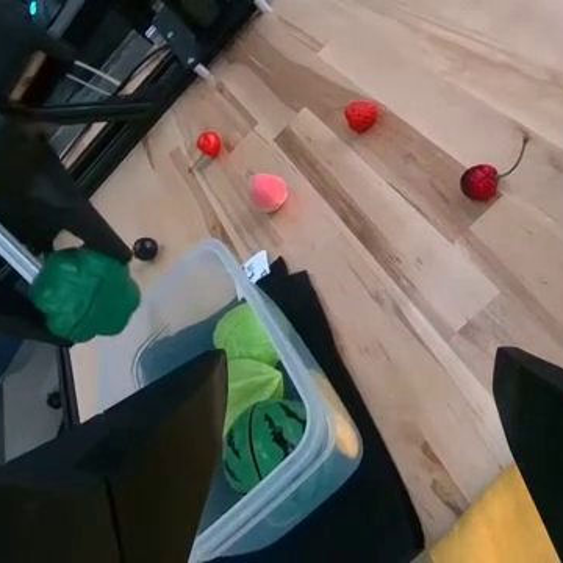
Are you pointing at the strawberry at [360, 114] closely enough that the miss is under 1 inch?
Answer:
no
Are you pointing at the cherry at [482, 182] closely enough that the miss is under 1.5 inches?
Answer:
no
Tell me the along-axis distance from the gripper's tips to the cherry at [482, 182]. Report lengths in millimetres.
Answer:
223 millimetres
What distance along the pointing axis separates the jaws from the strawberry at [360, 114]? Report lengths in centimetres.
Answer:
33.1 centimetres
